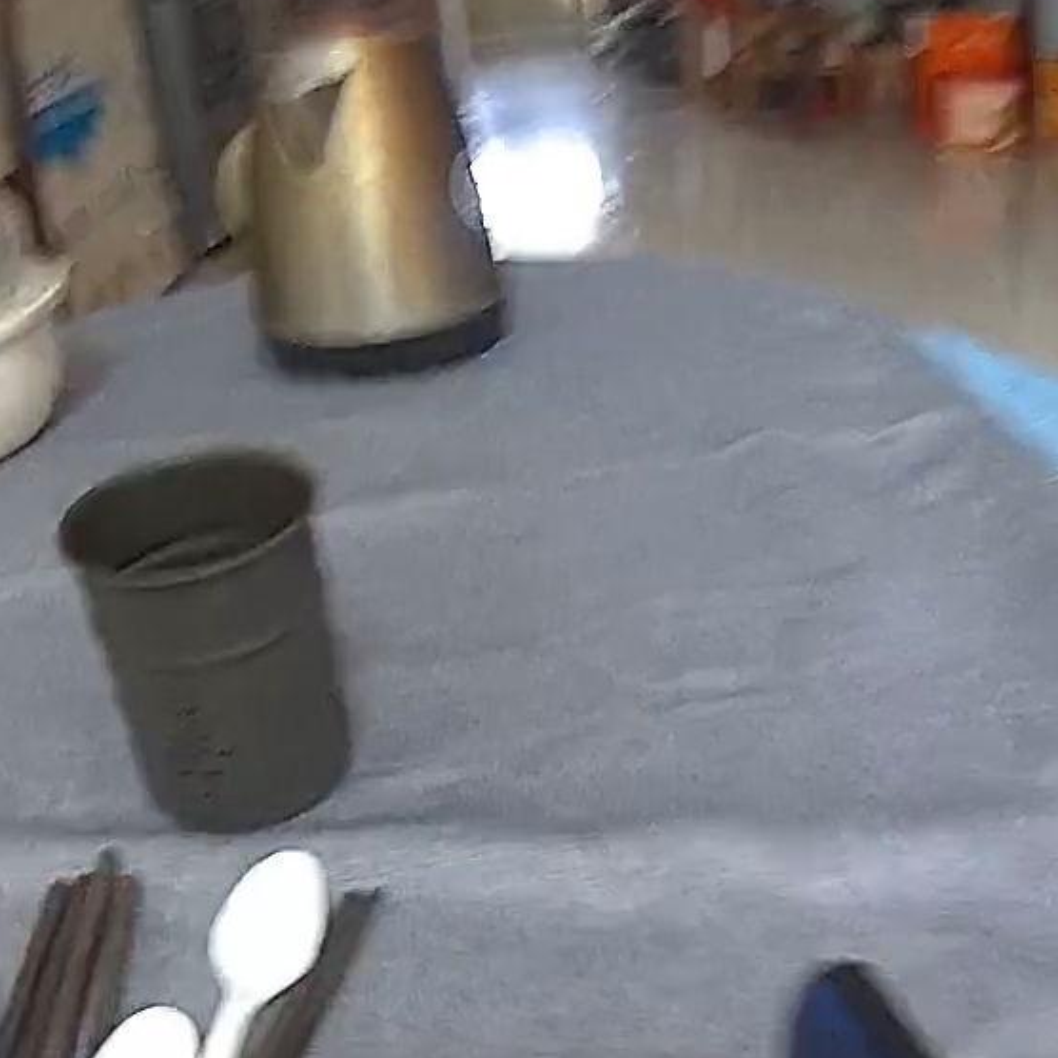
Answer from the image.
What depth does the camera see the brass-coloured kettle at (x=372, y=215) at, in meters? 0.613m
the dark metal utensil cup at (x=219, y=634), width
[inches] 2.8in
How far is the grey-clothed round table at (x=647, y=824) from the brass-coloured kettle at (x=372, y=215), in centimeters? 39.9cm
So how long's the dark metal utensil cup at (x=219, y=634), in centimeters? 12.2cm
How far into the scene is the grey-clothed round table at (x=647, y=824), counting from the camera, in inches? 13.9in
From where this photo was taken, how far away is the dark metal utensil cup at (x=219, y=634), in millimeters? 333mm
